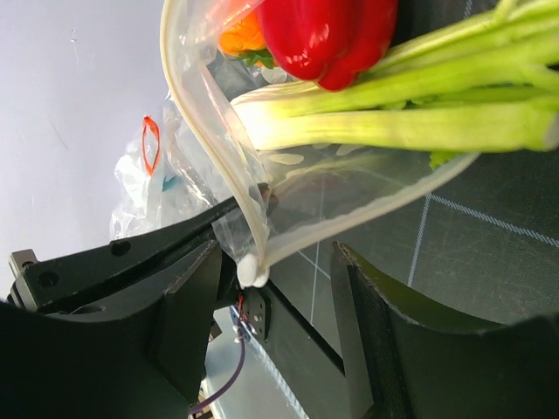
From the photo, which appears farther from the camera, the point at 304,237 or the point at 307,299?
the point at 307,299

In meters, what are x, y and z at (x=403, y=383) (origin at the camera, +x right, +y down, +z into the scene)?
(0.023, 0.033, 0.064)

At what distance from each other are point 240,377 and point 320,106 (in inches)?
21.58

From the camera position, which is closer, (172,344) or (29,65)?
(172,344)

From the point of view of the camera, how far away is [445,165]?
0.547 feet

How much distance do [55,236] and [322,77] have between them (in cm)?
67.2

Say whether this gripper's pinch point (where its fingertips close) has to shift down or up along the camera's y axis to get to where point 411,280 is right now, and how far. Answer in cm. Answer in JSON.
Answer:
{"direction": "down", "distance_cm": 2.9}

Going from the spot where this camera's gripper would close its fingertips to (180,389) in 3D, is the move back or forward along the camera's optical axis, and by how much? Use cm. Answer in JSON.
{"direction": "back", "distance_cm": 5.9}

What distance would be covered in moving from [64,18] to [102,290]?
0.58m

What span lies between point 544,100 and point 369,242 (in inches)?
5.90

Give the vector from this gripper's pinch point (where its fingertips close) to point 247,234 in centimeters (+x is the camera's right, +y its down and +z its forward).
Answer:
(-1.3, -0.6, 1.8)

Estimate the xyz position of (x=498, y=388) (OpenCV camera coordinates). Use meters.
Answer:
(0.026, 0.022, 0.041)

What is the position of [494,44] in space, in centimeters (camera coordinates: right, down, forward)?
(8.7, -6.7, 13.8)

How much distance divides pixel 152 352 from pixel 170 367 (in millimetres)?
14

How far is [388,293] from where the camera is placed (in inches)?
3.43

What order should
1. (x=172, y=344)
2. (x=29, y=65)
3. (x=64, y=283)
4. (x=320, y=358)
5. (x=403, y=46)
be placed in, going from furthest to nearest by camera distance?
1. (x=29, y=65)
2. (x=320, y=358)
3. (x=403, y=46)
4. (x=64, y=283)
5. (x=172, y=344)

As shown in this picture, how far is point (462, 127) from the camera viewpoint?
142mm

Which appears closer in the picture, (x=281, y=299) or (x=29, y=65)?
(x=281, y=299)

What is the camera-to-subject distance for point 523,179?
0.506 feet

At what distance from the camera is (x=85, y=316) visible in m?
0.06

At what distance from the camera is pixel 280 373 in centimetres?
44.2

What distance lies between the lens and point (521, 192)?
156 mm

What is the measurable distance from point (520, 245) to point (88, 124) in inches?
26.38

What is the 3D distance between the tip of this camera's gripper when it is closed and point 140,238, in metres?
0.07

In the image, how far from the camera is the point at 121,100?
0.63 metres

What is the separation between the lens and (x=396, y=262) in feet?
0.76

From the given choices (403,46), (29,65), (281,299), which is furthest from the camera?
(29,65)
